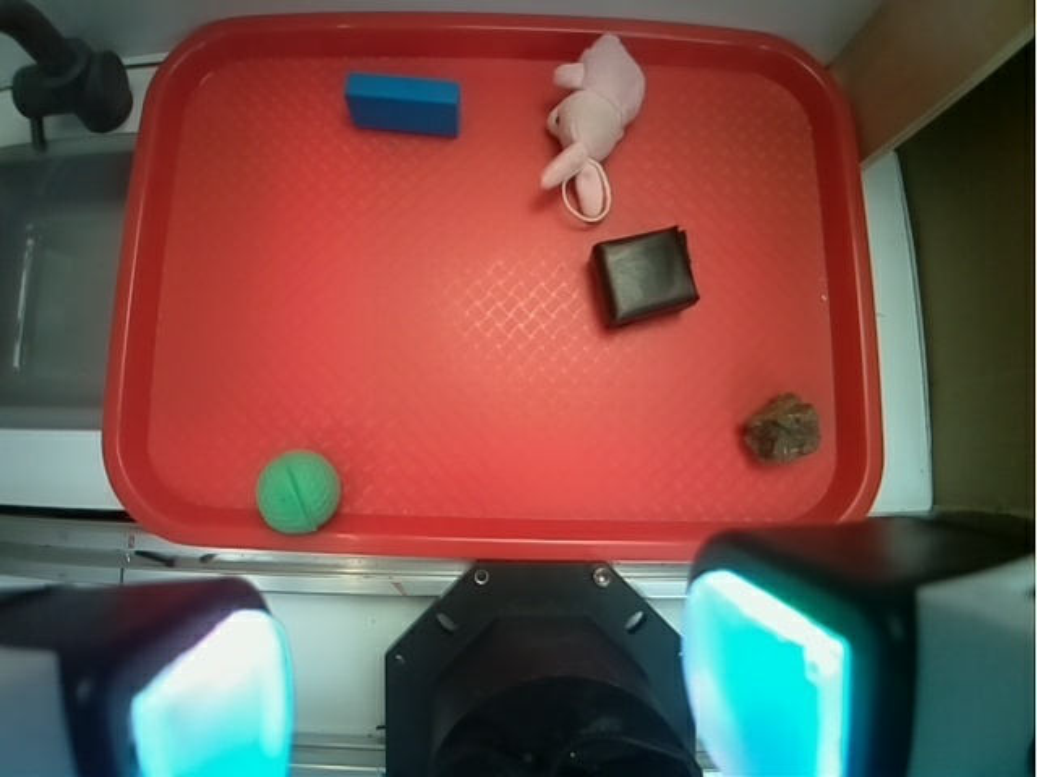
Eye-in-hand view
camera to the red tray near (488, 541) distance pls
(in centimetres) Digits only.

26.3

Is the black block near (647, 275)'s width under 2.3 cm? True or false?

False

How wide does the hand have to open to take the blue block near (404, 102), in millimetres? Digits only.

28

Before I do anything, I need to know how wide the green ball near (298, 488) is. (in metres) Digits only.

0.039

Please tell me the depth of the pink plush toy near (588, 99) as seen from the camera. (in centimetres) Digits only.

27.9

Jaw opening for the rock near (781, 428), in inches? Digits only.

1.5

